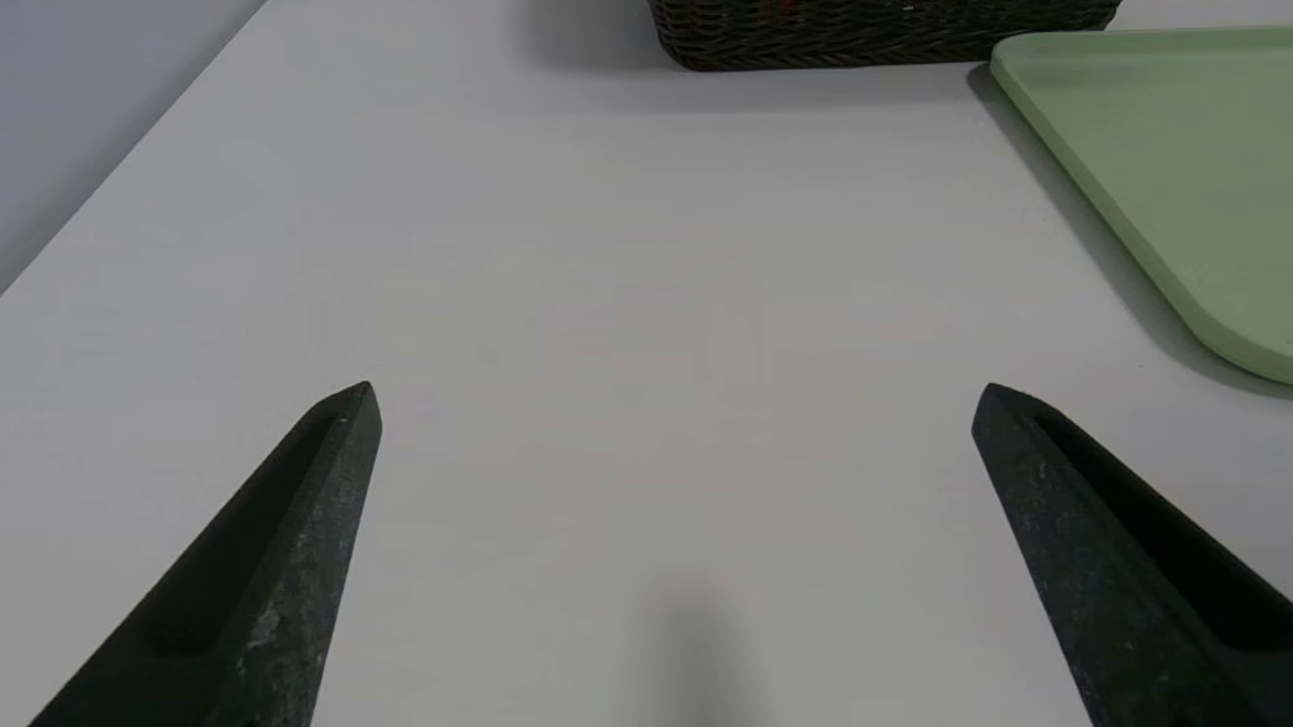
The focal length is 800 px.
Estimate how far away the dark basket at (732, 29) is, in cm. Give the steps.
Real size: about 22.3 cm
Opposite edges: (658, 29), (1093, 29)
Size in pixels = 1093 - 658 = 435 px
Distance = focal length * real size / size in pixels = 800 * 22.3 / 435 = 41.0 cm
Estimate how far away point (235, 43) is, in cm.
47.4
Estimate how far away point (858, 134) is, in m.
0.37
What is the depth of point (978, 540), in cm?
21.7
